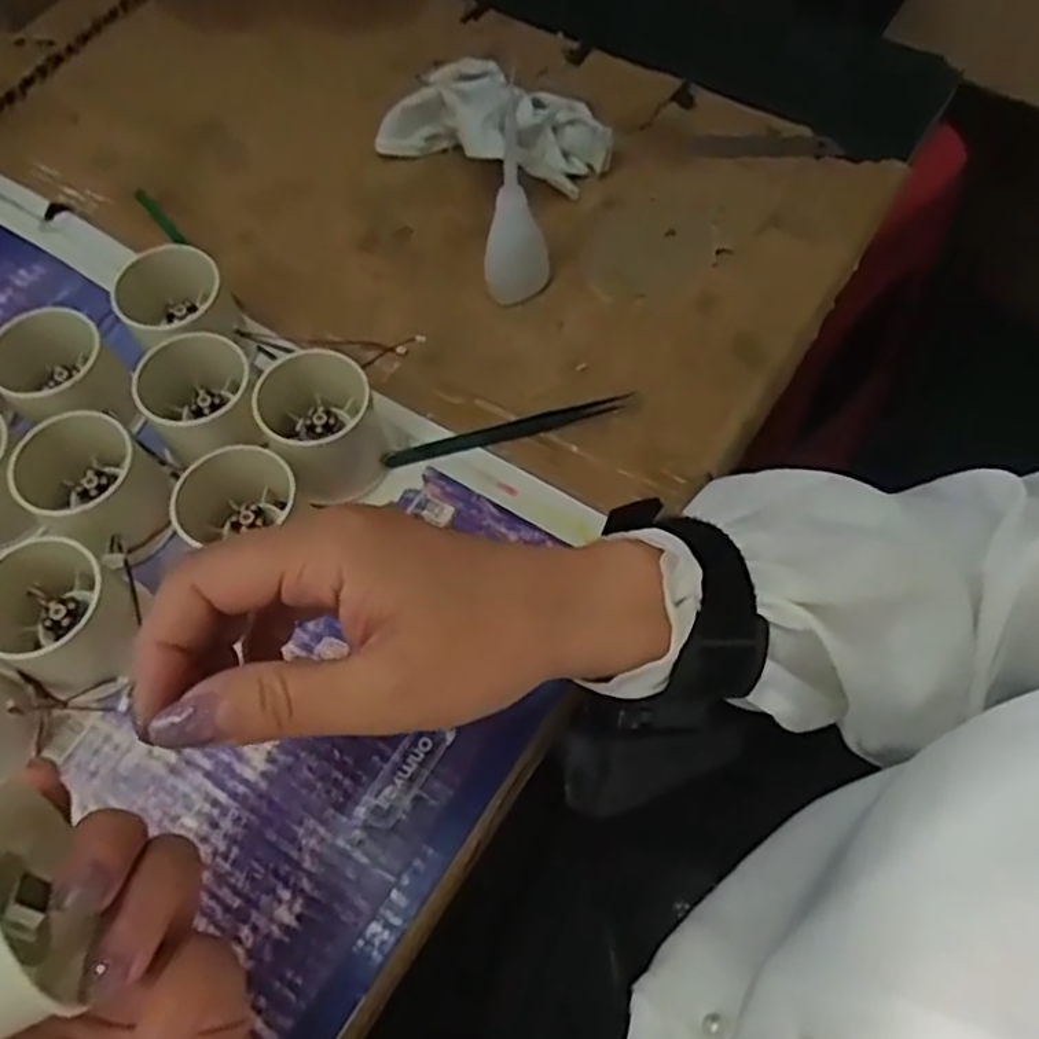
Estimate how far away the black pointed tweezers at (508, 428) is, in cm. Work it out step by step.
Edges: (383, 463), (628, 400)
Real size across the line of sight ≈ 12.4 cm
Size in the image = sqrt((628 - 383)^2 + (463 - 400)^2) = 253 px
Focal length ≈ 820 px
Distance from the camera = focal length * real size / size in the image = 820 * 12.4 / 253 = 40.2 cm
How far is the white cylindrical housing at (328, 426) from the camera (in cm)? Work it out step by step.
Edges: (287, 355), (359, 499)
Real size across the line of sight ≈ 7.5 cm
Size in the image = sqrt((359 - 287)^2 + (499 - 355)^2) = 161 px
Distance from the camera = focal length * real size / size in the image = 820 * 7.5 / 161 = 38.2 cm
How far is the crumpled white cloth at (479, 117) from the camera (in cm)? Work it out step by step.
Edges: (386, 113), (609, 164)
Real size across the line of sight ≈ 13.3 cm
Size in the image = sqrt((609 - 386)^2 + (164 - 113)^2) = 229 px
Distance from the camera = focal length * real size / size in the image = 820 * 13.3 / 229 = 47.6 cm
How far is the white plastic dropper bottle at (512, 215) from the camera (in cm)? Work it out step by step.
Edges: (515, 88), (514, 305)
Real size across the line of sight ≈ 10.8 cm
Size in the image = sqrt((515 - 514)^2 + (305 - 88)^2) = 217 px
Distance from the camera = focal length * real size / size in the image = 820 * 10.8 / 217 = 40.8 cm
